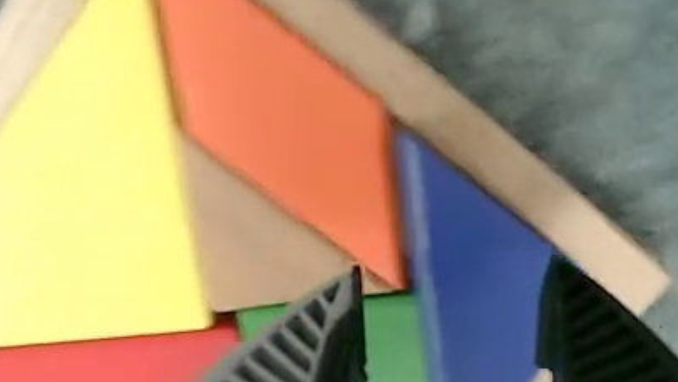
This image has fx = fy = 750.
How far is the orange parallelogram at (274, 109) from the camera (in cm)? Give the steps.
Real span ≈ 2.6 cm
Edges: (231, 166), (319, 52)
Span in the image = √((319 − 231)² + (166 − 52)²) = 144 px
Distance from the camera = focal length × real span ÷ span in the image = 750 × 2.6 ÷ 144 = 13.5 cm
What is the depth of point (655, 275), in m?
0.146
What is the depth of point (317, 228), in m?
0.139
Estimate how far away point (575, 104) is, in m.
0.149
